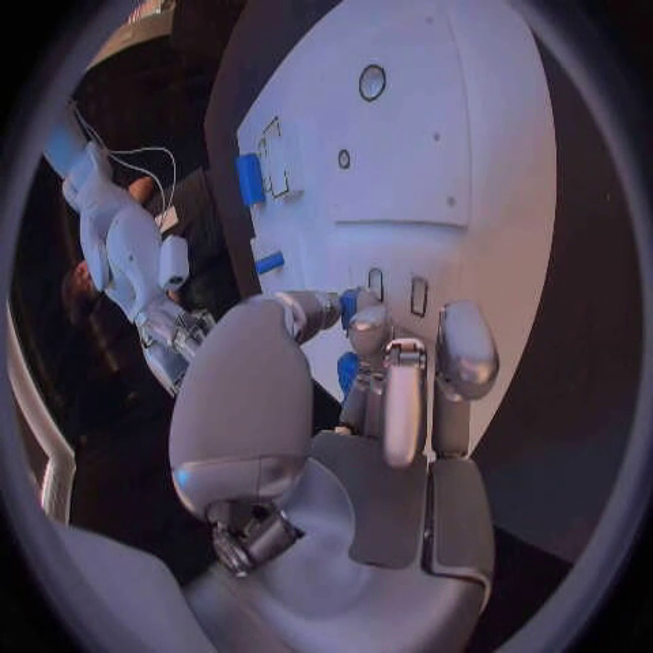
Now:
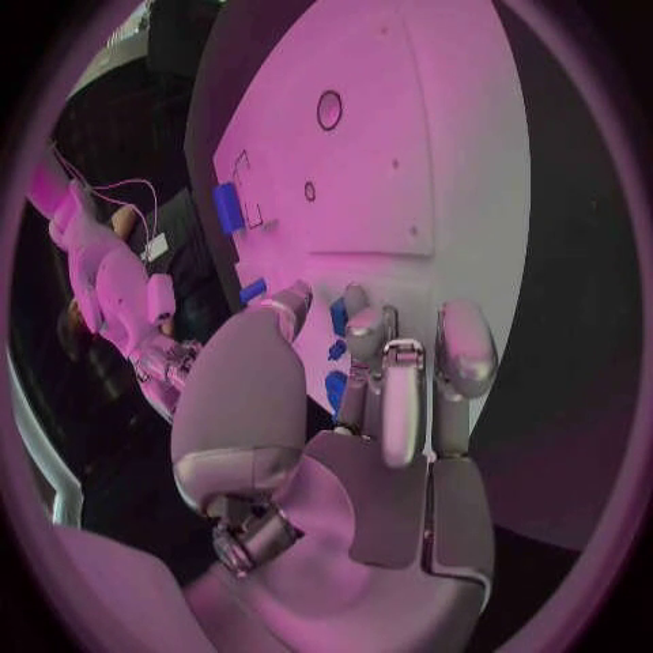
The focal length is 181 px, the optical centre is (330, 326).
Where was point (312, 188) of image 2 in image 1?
[347, 156]
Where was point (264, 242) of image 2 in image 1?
[286, 214]
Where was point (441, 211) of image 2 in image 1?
[476, 187]
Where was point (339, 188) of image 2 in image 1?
[376, 156]
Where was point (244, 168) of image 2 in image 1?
[273, 135]
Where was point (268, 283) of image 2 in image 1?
[286, 257]
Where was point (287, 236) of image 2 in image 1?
[313, 205]
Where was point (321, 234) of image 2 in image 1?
[353, 202]
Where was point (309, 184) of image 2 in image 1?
[344, 152]
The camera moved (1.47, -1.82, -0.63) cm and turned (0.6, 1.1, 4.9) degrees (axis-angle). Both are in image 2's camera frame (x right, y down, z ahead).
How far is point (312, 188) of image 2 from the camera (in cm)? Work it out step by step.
Same point in image 1: (347, 156)
Lens distortion: too large to triangulate
Estimated depth ≈ 11.8 cm
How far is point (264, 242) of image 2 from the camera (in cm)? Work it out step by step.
Same point in image 1: (286, 214)
Lens distortion: too large to triangulate
Estimated depth ≈ 20.5 cm
